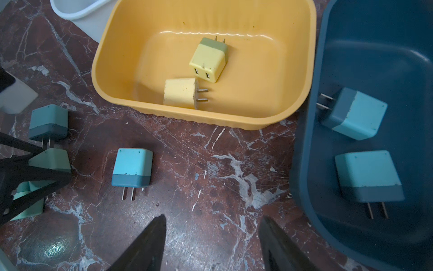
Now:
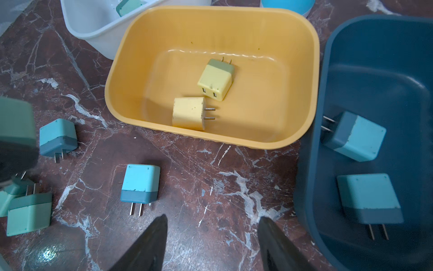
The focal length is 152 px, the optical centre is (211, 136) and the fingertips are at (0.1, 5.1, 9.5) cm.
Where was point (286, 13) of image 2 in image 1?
out of view
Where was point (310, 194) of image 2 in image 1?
[304, 173]
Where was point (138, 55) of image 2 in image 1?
[127, 35]
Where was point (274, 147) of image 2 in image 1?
[267, 122]
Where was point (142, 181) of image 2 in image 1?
[133, 165]
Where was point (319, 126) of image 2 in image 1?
[314, 101]
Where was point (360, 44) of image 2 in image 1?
[359, 16]
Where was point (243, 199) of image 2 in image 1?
[237, 182]
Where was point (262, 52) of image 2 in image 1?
[257, 30]
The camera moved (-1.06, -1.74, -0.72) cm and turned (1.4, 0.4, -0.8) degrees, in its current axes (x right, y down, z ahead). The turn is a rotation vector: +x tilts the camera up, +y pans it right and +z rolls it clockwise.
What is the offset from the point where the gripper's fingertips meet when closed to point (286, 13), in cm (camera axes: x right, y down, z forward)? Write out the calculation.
Match in image 1: out of view, so can't triangulate
Depth ≈ 18.1 cm
Right of the camera ≈ 9.0 cm
Down from the camera ≈ -13.7 cm
Offset = (right, down, depth) − fingertips = (9.0, -13.7, 18.1) − (0.1, 5.1, 9.5) = (8.9, -18.8, 8.6) cm
Would the fingertips close on that exact spot? no
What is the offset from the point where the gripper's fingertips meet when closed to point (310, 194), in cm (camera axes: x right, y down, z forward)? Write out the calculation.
Match in image 1: (304, 173)
Lens distortion: small, but non-square pixels can throw off triangulation
Depth ≈ 13.2 cm
Right of the camera ≈ 8.7 cm
Down from the camera ≈ 4.7 cm
Offset = (right, down, depth) − fingertips = (8.7, 4.7, 13.2) − (0.1, 5.1, 9.5) = (8.6, -0.4, 3.7) cm
Would the fingertips close on that exact spot? no
